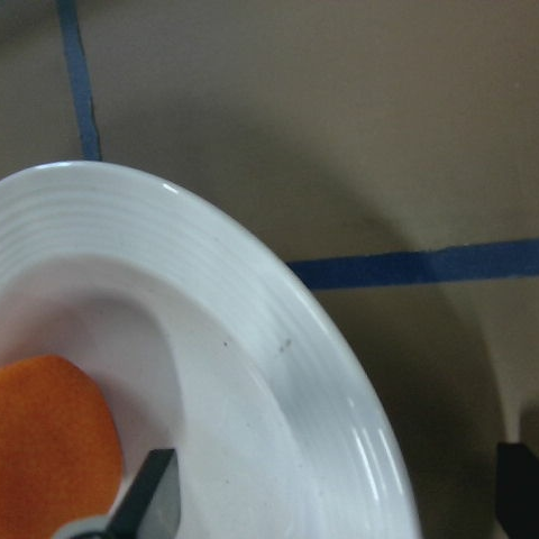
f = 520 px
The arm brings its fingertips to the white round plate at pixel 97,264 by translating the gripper 7.9 cm left, 5.7 cm up and 2.2 cm forward.
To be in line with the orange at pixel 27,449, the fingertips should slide 9.8 cm left.
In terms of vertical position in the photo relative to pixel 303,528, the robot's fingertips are further up.
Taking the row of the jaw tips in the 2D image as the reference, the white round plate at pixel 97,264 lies above it.
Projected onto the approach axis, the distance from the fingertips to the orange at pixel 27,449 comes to 0.7 cm.
